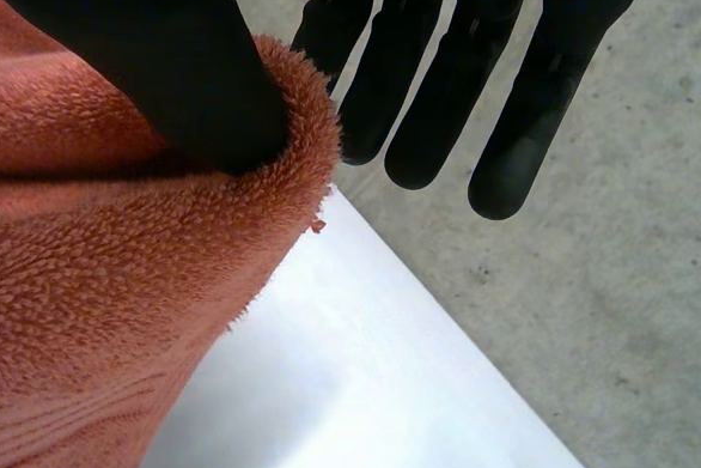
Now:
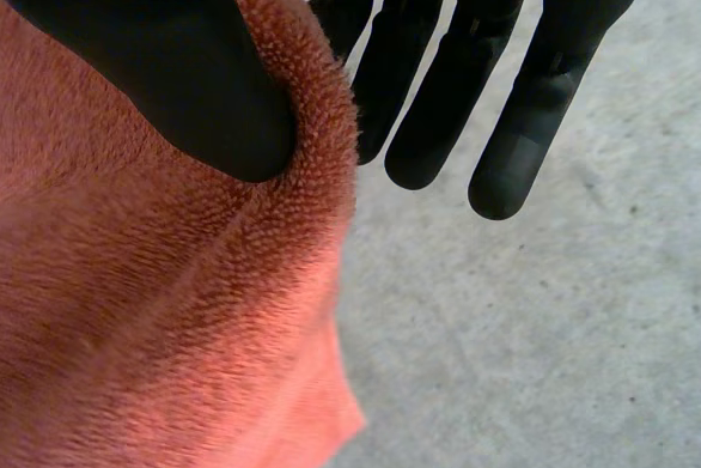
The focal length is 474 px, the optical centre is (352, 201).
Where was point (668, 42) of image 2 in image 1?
out of view
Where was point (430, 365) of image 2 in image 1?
out of view
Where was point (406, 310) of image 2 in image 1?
[682, 253]
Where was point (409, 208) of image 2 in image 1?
[650, 132]
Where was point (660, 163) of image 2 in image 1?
out of view
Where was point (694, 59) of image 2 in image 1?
out of view
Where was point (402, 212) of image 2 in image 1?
[641, 139]
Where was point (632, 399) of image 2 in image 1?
out of view
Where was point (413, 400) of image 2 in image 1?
out of view
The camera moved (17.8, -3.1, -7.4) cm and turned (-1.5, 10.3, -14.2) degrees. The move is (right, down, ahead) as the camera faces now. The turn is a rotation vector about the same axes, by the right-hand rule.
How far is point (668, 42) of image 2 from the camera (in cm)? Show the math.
In image 1: out of view, so can't triangulate
Depth by eye ≈ 62.5 cm
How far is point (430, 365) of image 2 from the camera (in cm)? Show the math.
In image 1: out of view, so can't triangulate
Depth by eye ≈ 65.8 cm
